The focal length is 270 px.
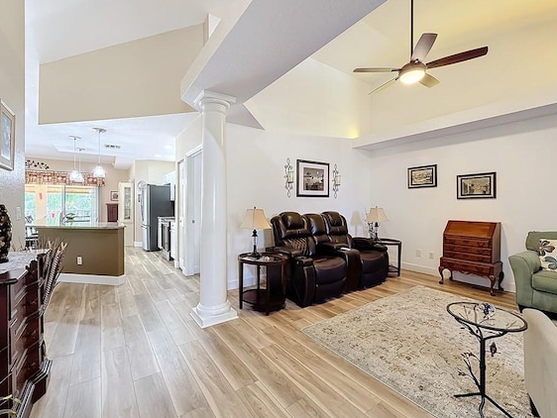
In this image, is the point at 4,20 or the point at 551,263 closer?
the point at 4,20

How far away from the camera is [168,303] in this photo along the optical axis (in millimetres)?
3431

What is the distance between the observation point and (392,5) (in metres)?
3.45

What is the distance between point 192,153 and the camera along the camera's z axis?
14.0 ft

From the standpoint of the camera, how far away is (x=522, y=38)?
155 inches

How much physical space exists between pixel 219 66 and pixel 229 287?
2998 mm

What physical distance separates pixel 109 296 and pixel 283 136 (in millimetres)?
3583

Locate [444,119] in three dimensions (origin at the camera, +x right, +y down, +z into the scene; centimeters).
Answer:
(258, -140, 419)

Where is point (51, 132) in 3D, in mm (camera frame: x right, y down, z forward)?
(-3741, -1262, 4331)

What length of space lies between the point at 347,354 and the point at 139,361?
1.73 m

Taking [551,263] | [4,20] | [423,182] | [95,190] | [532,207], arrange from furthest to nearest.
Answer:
[95,190], [423,182], [532,207], [551,263], [4,20]

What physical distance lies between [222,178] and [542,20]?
486 cm

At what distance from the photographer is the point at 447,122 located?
4.16 m

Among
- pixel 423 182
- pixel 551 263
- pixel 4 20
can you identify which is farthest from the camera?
pixel 423 182

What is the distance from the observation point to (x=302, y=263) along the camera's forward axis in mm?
3313

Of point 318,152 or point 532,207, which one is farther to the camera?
point 318,152

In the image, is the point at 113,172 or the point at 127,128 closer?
the point at 127,128

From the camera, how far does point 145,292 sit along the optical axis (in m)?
3.84

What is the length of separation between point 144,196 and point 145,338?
5367 mm

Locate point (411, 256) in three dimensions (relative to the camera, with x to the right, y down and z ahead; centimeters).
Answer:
(254, 90, 515)

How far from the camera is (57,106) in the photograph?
3.85m

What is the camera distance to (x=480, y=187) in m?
4.29

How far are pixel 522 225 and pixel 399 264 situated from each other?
1.80m
